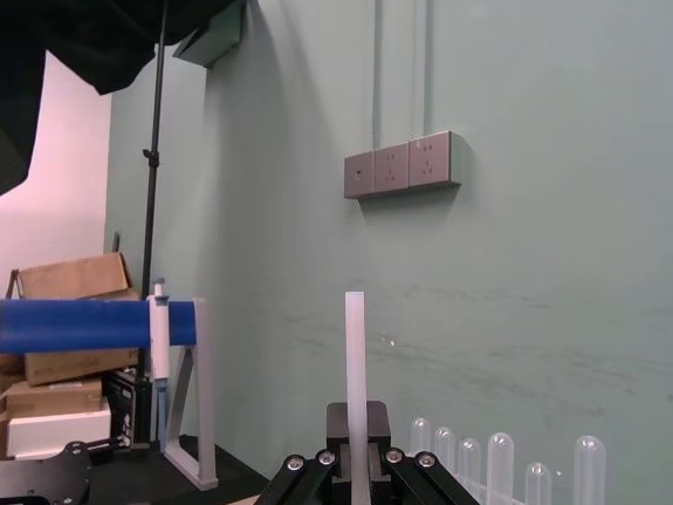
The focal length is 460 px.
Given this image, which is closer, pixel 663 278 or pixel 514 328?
pixel 663 278

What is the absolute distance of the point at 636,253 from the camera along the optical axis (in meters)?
0.593

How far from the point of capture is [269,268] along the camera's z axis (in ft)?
4.038

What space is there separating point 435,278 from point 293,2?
0.874 metres

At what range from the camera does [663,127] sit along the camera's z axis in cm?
58.1

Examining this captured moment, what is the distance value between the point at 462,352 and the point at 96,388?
1.459 metres

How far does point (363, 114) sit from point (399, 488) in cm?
93.0

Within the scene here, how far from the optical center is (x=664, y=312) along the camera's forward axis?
0.564m

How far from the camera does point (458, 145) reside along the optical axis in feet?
2.621

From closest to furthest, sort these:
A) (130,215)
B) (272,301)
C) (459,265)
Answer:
(459,265), (272,301), (130,215)

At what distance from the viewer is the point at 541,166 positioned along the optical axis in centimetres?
69.5

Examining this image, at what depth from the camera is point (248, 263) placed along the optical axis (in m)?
1.313

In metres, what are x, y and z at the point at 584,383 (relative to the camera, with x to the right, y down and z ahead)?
(0.337, 0.178, 0.629)

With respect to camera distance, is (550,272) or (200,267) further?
(200,267)

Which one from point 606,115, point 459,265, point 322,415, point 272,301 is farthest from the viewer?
point 272,301

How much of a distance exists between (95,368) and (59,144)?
1284 mm

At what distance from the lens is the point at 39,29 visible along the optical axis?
4.021 feet

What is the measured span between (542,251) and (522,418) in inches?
9.91

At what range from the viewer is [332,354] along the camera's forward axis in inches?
40.12

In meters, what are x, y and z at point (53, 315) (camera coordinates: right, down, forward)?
(-0.372, 0.083, 0.593)

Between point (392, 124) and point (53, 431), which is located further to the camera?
point (53, 431)

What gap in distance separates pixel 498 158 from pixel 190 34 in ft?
3.791

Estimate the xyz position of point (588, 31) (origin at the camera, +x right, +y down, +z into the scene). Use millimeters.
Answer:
(358, -316, 658)
